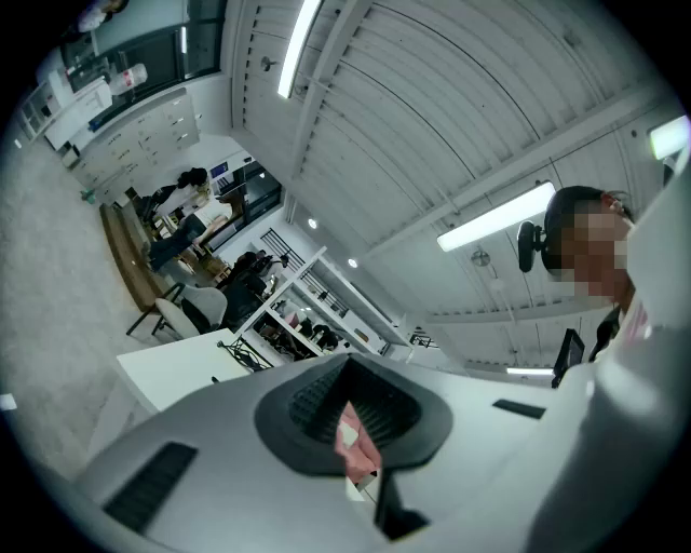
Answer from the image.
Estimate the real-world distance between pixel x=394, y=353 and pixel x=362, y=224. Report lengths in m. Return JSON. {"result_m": 2.171}
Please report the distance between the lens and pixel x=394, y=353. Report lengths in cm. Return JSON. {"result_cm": 246.0}
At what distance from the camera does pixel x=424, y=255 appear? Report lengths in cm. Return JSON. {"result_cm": 217.3}
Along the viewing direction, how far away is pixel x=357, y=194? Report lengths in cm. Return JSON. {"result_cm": 213.1}
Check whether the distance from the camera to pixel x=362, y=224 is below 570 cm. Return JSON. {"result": true}
